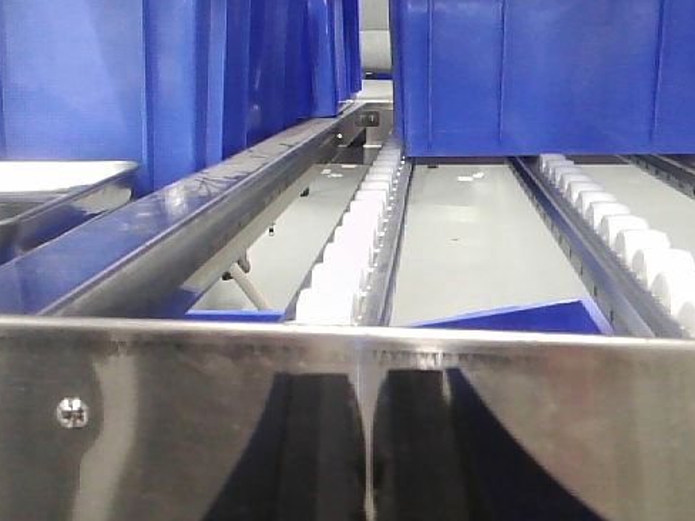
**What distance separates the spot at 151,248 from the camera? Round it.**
Roughly 12 in from the viewpoint.

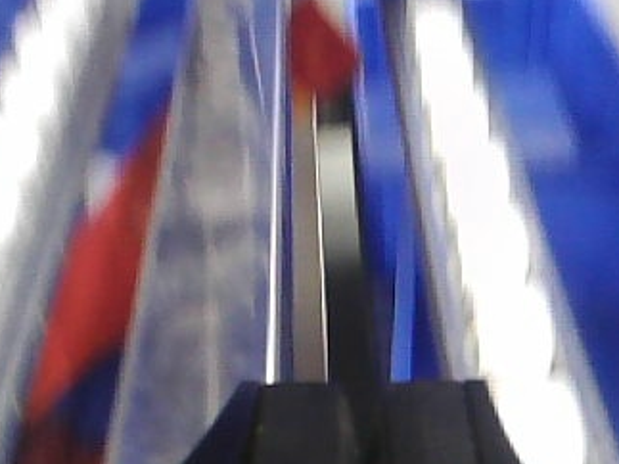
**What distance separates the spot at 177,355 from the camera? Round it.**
Roughly 10 in from the viewpoint.

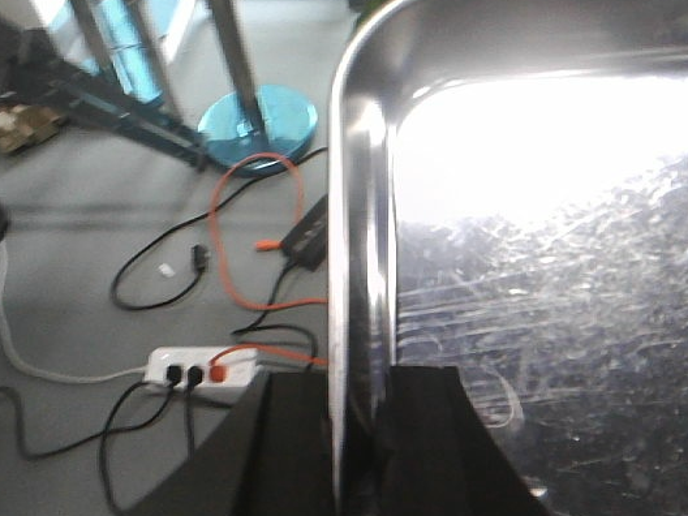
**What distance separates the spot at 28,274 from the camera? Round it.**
Roughly 54 in from the viewpoint.

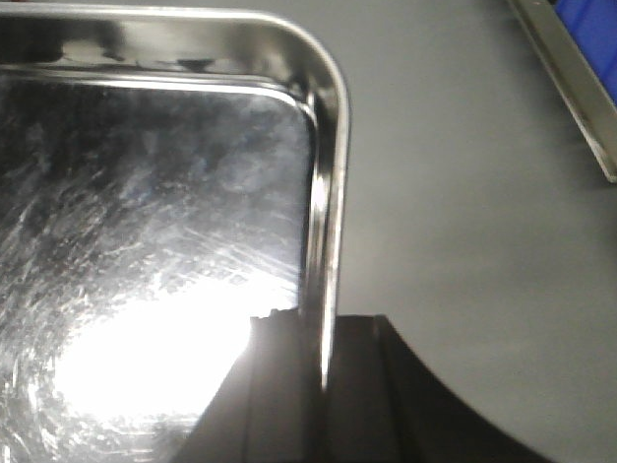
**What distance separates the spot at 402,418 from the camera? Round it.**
Roughly 3 in from the viewpoint.

